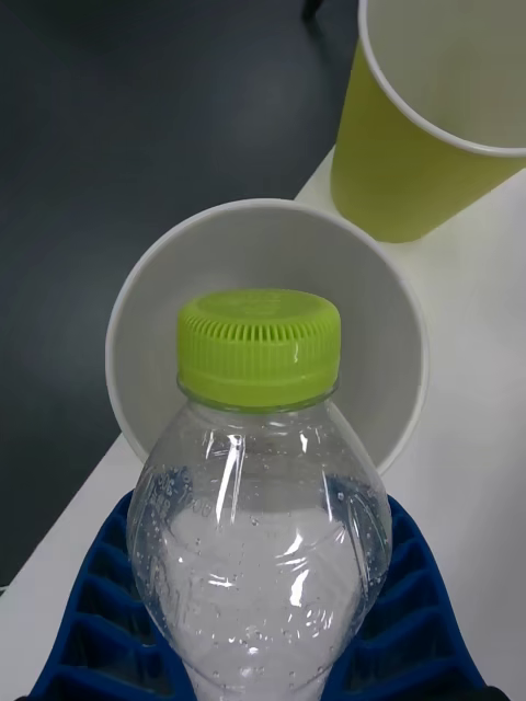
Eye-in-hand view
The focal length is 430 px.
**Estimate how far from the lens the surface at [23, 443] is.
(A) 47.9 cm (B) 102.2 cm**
(A) 47.9 cm

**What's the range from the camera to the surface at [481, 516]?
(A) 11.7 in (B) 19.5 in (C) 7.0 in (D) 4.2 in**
(B) 19.5 in

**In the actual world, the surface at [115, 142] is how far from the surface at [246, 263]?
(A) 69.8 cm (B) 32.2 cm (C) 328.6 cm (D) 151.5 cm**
(B) 32.2 cm

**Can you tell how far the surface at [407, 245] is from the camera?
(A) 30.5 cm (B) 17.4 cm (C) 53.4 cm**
(C) 53.4 cm

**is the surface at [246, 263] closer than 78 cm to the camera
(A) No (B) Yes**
(B) Yes

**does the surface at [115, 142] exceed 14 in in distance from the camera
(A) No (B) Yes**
(B) Yes

